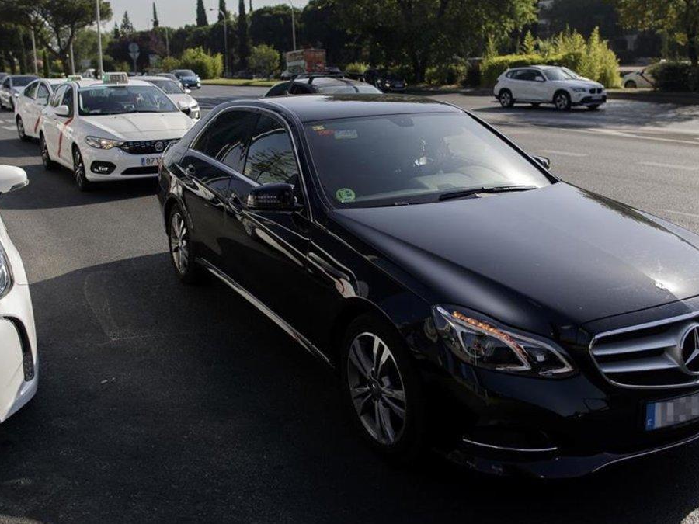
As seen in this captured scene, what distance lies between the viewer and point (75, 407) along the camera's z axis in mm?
4030

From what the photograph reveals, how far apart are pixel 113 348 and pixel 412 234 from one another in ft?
7.57

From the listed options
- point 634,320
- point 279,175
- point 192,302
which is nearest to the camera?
point 634,320

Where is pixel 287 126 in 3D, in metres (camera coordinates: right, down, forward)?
(-0.37, -0.81, 4.58)

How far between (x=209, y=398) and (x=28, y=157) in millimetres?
12867

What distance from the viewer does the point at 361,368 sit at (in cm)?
356

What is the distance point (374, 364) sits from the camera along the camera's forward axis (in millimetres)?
3443

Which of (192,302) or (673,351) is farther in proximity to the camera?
(192,302)

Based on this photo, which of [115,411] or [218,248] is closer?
[115,411]

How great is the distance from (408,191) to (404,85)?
37.5 meters

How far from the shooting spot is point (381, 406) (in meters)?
3.46

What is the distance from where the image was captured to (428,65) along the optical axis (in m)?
45.6

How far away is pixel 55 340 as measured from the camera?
500 centimetres

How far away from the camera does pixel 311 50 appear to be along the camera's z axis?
6383 centimetres

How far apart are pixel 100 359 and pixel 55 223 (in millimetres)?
4926

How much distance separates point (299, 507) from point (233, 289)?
215cm

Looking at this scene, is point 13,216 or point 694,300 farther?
point 13,216

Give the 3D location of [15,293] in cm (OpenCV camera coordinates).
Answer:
(-157, 15, 354)

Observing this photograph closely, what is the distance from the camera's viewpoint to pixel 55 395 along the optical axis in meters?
4.17

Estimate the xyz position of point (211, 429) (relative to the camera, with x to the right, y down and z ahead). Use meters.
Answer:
(-0.69, 0.83, 3.80)

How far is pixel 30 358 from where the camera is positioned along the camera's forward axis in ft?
11.6

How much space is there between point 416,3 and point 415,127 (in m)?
43.4

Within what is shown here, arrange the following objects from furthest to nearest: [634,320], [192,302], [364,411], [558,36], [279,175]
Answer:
[558,36]
[192,302]
[279,175]
[364,411]
[634,320]
